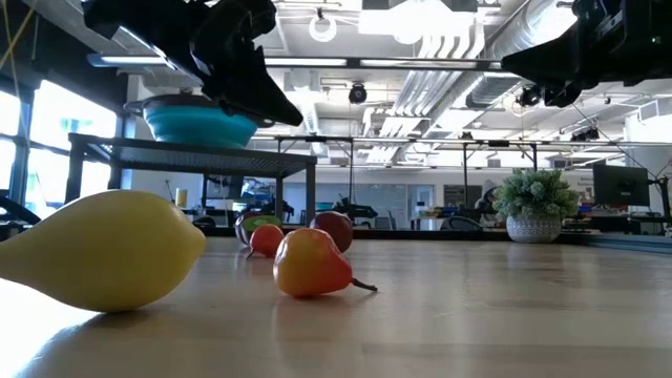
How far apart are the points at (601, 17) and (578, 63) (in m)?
0.073
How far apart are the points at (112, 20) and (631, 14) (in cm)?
47.0
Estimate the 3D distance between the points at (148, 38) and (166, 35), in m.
0.023
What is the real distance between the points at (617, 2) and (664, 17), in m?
0.141
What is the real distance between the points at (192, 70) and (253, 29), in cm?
8.1
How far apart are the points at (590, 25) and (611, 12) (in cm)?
3.5
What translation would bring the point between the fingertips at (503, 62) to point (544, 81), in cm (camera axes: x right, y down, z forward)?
4.7, 2.3, -0.2
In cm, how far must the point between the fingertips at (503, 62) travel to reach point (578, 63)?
7.4
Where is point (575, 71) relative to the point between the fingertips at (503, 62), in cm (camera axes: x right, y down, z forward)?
5.5, 2.6, -4.2
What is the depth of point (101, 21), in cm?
31.9
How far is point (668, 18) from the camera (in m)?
0.370
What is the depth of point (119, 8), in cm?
30.9
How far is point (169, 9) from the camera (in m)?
0.308
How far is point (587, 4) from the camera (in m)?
0.387
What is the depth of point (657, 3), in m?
0.370
